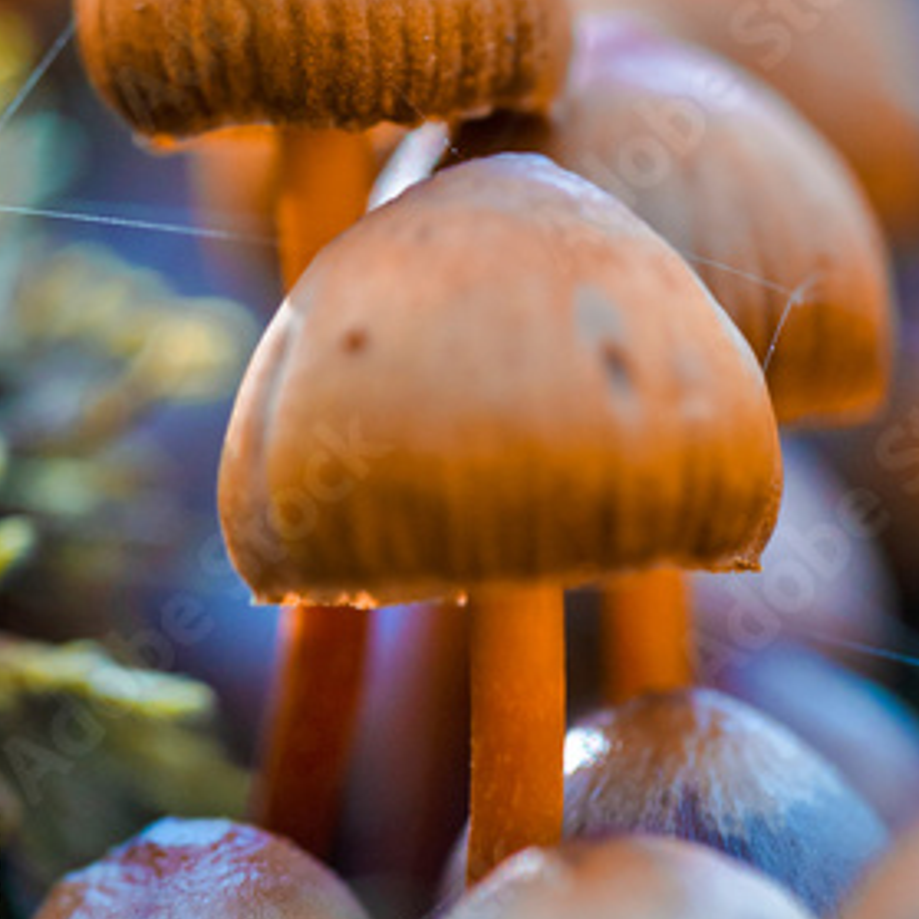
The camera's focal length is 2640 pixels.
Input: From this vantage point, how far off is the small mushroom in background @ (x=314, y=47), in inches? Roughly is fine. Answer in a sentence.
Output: That's 4 inches.
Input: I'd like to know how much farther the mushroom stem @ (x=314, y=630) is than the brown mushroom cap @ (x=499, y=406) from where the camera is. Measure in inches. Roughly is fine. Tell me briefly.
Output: Close to 1 inch.
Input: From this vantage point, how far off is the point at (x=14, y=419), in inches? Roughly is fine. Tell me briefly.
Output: Estimated at 6 inches.
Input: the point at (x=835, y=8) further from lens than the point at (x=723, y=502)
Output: Yes
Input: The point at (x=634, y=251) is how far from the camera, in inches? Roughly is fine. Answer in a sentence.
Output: That's 4 inches.
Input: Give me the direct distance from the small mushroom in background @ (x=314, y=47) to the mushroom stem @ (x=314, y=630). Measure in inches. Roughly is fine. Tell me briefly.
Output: approx 1 inch
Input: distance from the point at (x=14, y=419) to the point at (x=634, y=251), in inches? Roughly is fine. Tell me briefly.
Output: ~2 inches
